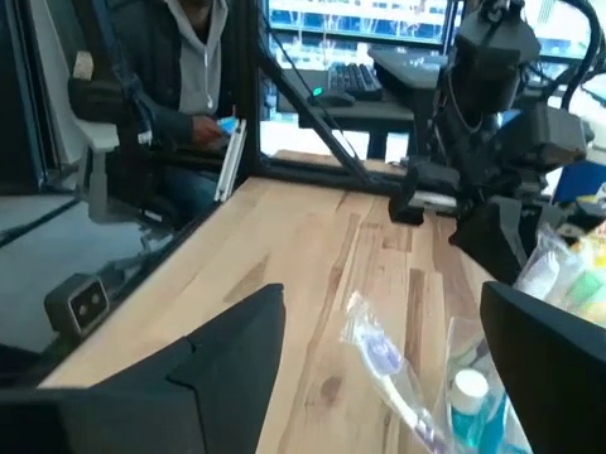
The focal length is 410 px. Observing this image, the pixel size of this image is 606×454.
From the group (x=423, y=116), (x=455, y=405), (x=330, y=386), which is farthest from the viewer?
(x=423, y=116)

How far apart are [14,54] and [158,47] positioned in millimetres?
1710

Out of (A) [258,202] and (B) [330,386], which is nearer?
(B) [330,386]

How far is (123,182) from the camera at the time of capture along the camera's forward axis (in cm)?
135.2

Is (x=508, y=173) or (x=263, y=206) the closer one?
(x=508, y=173)

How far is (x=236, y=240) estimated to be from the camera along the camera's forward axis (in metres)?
0.607

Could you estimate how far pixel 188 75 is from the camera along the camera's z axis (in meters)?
1.296

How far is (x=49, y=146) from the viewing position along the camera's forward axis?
110.42 inches

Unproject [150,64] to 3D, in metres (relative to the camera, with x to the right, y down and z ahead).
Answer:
(-0.427, -0.461, 1.216)

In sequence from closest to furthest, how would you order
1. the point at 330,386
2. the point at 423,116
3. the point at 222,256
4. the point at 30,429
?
1. the point at 30,429
2. the point at 330,386
3. the point at 222,256
4. the point at 423,116

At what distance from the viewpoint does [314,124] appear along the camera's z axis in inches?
28.90

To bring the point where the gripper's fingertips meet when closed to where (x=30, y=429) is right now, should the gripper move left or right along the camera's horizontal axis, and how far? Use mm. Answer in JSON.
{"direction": "left", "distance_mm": 47}

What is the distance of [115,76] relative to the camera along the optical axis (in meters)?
0.812

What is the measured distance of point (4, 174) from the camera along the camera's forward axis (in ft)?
9.166

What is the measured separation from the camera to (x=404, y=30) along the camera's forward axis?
3.178 metres

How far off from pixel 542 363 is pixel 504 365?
1.6 centimetres

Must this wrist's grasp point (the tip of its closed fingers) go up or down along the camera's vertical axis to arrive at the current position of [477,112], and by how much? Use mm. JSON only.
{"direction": "up", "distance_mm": 116}

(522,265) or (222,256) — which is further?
(222,256)

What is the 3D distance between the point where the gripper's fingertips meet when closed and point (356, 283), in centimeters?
42.3

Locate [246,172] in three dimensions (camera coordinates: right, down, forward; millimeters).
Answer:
(-104, -106, 805)

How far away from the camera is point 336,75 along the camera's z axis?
4.251 feet

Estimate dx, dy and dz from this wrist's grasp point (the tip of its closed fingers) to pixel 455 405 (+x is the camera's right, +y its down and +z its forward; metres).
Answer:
(0.082, 0.105, 0.164)

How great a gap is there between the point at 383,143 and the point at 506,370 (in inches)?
41.17

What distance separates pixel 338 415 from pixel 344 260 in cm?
24.4

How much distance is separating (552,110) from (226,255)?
0.428 meters

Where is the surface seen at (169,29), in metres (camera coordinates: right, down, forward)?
(-0.373, -0.560, 1.206)

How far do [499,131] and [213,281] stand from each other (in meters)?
0.369
